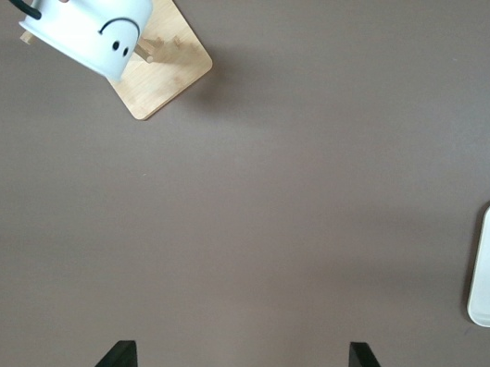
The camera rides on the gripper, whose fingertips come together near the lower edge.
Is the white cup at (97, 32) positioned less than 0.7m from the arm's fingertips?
yes

